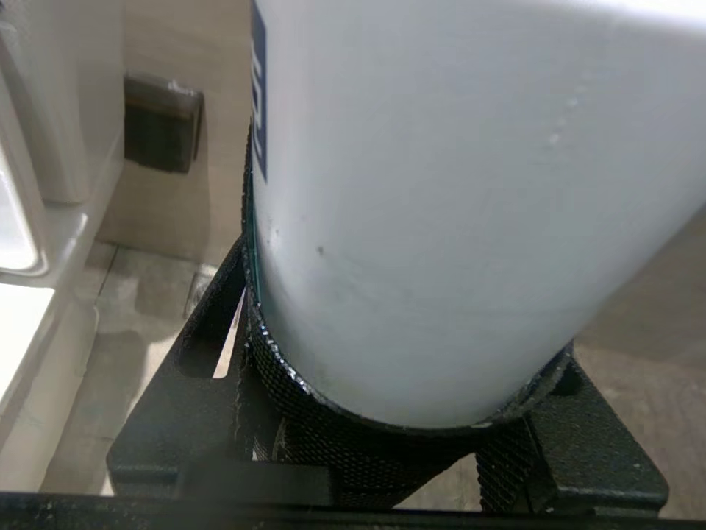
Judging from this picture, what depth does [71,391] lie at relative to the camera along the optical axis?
2.414ft

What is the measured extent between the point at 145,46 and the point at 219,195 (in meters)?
0.267

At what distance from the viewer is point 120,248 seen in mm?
924

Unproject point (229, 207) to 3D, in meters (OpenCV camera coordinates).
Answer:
(-0.219, -0.101, 0.818)

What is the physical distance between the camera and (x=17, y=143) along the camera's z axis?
13.19 inches

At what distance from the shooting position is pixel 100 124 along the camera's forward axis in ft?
1.487

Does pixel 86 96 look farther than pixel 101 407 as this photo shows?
No

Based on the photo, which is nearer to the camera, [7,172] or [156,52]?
[7,172]

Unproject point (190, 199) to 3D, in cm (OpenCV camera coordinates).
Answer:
(-28.6, -11.4, 80.4)

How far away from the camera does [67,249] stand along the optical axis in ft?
1.448

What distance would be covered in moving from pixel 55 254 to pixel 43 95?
165 mm

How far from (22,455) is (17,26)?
55.2 centimetres

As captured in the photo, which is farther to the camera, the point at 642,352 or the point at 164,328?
the point at 642,352

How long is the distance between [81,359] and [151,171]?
34.0 centimetres

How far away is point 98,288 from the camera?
871 millimetres

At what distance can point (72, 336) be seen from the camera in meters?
0.699

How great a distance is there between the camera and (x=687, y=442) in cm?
114.7

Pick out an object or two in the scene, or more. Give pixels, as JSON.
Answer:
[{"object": "plain white bottle", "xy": [469, 206]}]
